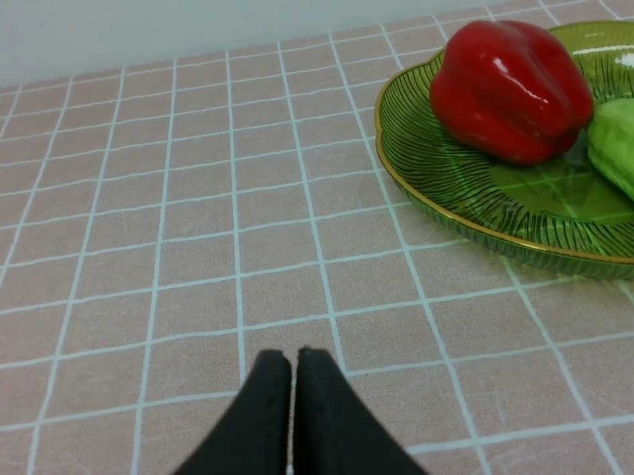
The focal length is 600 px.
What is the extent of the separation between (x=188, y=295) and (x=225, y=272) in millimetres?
25

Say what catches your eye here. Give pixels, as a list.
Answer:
- plate [450,205]

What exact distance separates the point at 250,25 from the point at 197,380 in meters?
0.373

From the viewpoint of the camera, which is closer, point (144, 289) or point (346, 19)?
point (144, 289)

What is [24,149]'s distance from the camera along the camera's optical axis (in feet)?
1.449

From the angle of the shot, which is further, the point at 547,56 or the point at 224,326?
the point at 547,56

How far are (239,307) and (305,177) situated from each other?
0.118 meters

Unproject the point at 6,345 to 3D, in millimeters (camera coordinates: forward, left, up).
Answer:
(298, 159, -56)

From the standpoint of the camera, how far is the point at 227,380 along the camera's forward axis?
0.902 ft

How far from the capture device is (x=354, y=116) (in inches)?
17.75

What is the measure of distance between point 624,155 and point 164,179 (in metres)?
0.274

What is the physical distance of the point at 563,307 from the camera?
300mm

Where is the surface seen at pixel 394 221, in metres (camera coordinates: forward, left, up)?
(0.355, -0.046, 0.009)

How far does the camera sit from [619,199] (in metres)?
0.336

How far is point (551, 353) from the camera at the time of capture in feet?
0.916

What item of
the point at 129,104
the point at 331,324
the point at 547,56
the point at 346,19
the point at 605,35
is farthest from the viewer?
the point at 346,19

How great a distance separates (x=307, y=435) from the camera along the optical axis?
0.090 metres

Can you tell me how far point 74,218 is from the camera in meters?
0.375
